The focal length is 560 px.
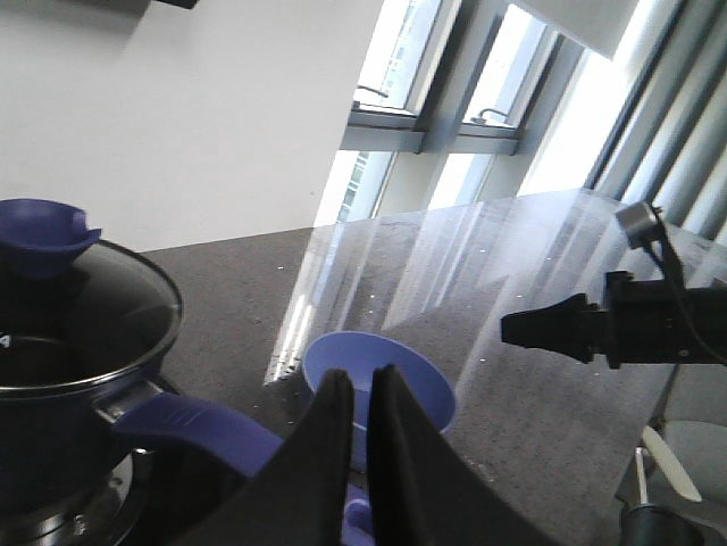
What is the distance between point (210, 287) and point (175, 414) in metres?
0.413

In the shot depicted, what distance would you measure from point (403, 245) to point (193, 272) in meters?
0.431

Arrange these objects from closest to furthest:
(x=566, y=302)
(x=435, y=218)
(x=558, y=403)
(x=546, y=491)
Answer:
(x=566, y=302) < (x=546, y=491) < (x=558, y=403) < (x=435, y=218)

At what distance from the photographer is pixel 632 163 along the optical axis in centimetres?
236.0

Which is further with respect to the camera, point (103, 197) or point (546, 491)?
point (103, 197)

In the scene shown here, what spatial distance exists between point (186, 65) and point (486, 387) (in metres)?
0.512

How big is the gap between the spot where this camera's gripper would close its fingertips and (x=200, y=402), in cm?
19.8

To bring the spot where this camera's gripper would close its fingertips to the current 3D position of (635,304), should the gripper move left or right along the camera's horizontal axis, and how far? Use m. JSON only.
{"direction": "right", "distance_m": 0.200}

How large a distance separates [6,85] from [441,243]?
759mm

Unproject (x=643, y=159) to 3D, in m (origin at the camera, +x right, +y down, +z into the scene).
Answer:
(1.154, -0.374, 2.336)

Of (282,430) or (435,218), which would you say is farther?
(435,218)

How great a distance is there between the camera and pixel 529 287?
102.3cm

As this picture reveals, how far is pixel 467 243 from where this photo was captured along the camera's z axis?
113.6 centimetres

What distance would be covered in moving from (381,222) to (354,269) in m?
0.257

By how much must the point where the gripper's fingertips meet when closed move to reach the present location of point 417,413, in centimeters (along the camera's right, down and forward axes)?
(0.9, -0.6, -2.3)

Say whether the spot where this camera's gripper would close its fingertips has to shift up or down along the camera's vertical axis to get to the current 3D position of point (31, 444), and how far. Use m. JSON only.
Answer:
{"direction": "down", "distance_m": 0.063}

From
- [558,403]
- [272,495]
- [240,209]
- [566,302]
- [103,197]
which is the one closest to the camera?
[272,495]

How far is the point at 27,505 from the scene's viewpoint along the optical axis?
0.299 m

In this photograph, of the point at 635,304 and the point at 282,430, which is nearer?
the point at 635,304

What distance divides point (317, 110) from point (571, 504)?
60.4 cm

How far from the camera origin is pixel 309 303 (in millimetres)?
723

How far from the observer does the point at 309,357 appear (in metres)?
0.512

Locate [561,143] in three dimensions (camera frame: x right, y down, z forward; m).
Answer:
(0.861, -0.463, 2.455)

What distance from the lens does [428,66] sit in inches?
67.79

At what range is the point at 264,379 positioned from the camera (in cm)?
56.2

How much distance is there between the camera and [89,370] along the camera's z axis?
28.3 centimetres

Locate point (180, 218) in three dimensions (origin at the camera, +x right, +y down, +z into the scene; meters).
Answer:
(-0.239, -0.041, 0.730)
